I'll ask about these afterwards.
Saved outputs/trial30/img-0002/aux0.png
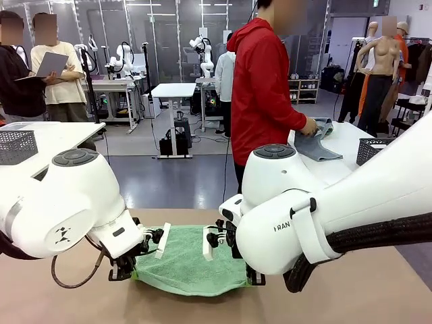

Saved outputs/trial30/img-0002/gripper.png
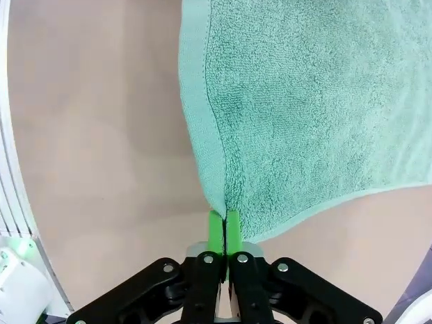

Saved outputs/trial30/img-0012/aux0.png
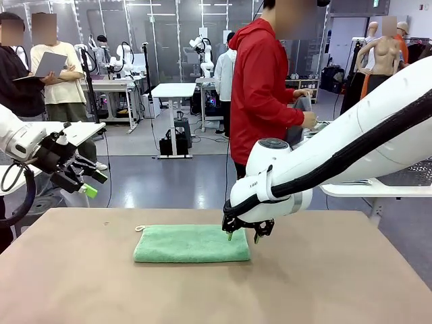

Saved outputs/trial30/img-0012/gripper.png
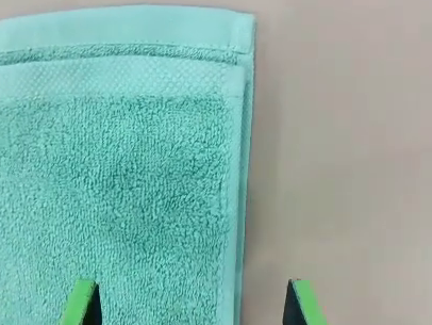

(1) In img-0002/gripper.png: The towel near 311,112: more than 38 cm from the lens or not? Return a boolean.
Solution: False
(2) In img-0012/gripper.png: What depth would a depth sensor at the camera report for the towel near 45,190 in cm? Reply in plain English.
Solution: Looks like 17.9 cm.
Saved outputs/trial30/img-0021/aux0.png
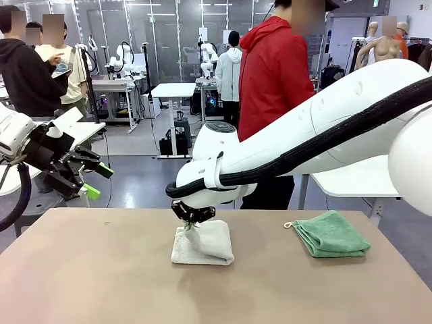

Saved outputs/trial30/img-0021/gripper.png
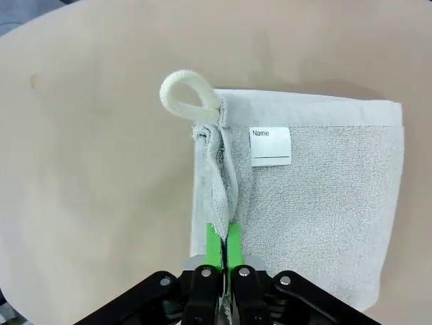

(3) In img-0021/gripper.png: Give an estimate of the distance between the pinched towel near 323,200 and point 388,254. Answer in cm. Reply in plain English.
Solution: Best guess: 10.8 cm.
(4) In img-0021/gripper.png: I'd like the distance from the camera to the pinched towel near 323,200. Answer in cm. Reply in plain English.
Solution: About 16.9 cm.
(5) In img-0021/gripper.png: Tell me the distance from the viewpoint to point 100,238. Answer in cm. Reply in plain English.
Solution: About 28.4 cm.
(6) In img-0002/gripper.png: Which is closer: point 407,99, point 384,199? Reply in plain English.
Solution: It's point 407,99.
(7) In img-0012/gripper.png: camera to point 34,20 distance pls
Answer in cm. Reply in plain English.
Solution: Around 17.0 cm.
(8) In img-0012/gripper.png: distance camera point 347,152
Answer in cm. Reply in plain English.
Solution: Roughly 16.9 cm from the viewpoint.
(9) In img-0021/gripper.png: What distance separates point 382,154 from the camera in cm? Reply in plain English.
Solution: 16.3 cm.
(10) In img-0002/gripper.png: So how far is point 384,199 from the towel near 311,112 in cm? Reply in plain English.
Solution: approx 16.4 cm
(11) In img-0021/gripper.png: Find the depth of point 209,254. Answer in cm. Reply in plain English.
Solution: Maybe 11.5 cm.
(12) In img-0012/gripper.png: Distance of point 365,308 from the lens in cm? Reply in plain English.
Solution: 17.7 cm from the camera.
